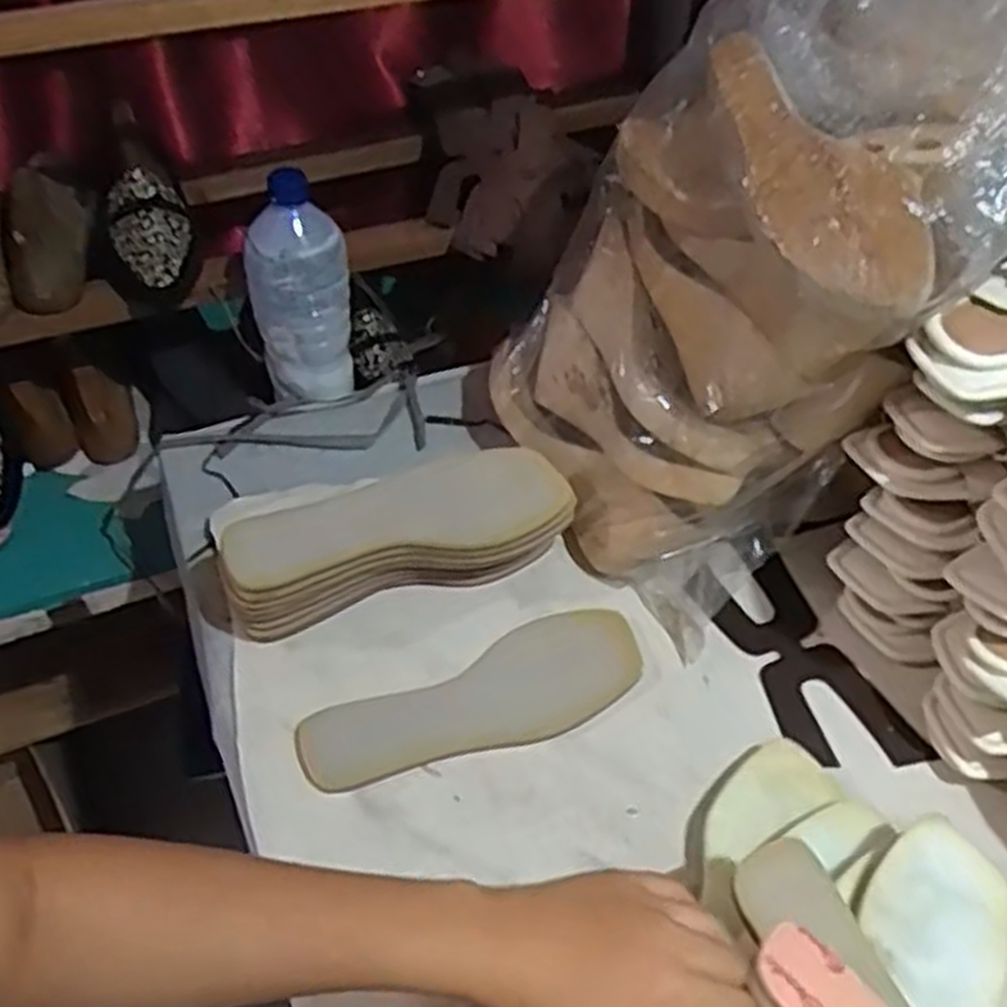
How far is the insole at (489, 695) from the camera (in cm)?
65.5
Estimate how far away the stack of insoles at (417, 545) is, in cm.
69.9
